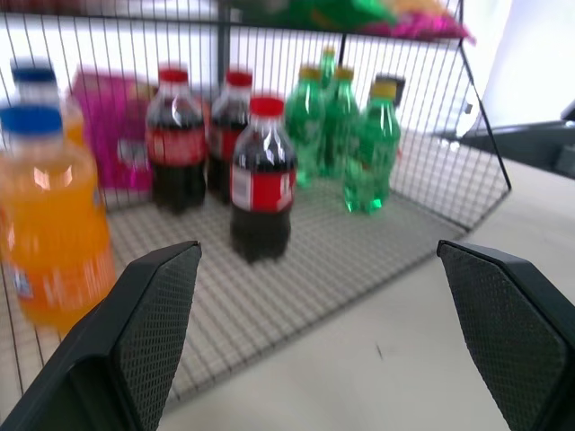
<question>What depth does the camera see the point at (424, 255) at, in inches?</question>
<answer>About 15.2 in</answer>
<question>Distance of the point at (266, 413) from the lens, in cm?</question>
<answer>About 21.6 cm</answer>
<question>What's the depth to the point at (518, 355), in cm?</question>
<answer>About 6.8 cm</answer>
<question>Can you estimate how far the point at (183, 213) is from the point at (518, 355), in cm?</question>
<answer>About 37.8 cm</answer>
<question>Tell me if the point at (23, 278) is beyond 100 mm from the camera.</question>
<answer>Yes</answer>
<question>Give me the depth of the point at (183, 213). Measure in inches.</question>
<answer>About 16.0 in</answer>
